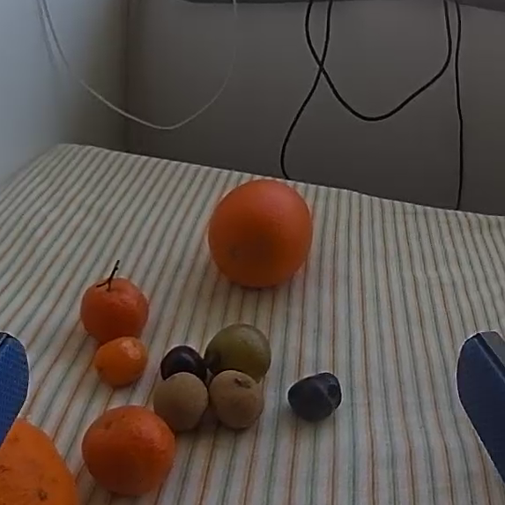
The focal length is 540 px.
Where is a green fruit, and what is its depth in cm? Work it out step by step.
Pixel: (241, 346)
Endpoints: (208, 345), (270, 355)
Size in pixels = √((270 - 208)² + (355 - 345)²) = 63 px
True size ≈ 3.1 cm
Distance from the camera = focal length · true size / size in pixels = 540 · 3.1 / 63 = 26.6 cm
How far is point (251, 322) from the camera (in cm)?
31.3
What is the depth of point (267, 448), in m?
0.231
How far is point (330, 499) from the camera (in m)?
0.206
